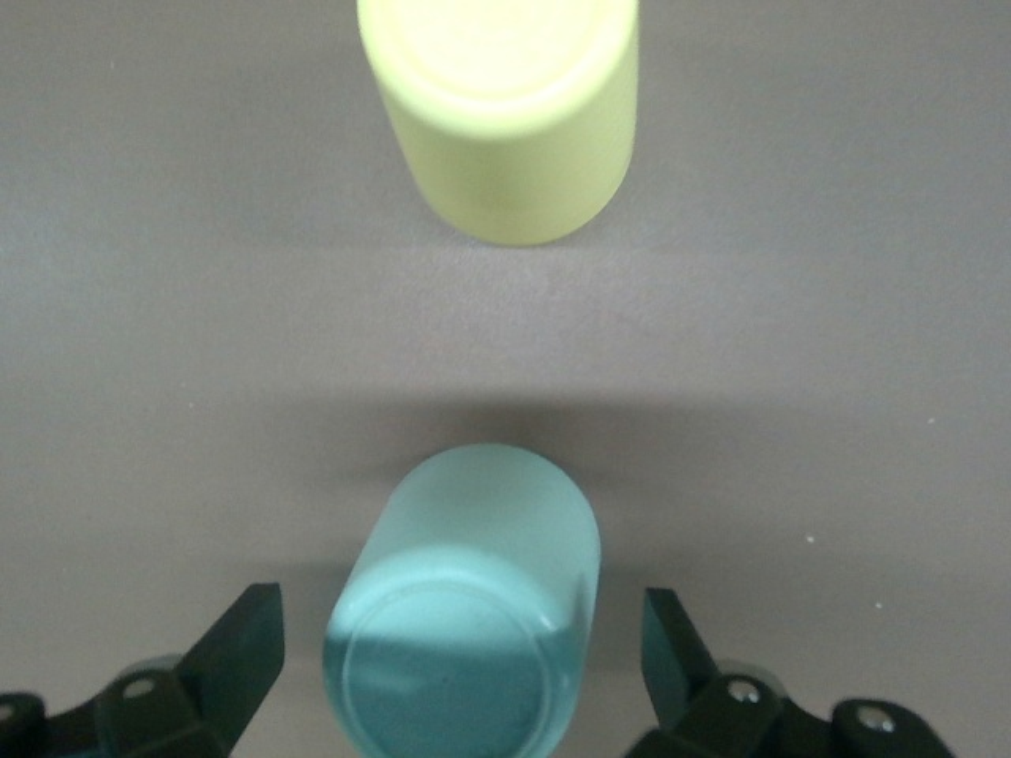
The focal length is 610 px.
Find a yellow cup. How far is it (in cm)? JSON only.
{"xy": [507, 93], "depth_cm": 11.8}
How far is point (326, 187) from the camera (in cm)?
20.5
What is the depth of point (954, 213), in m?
0.192
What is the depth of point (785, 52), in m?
0.193
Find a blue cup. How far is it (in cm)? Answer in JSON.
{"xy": [458, 630], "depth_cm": 12.4}
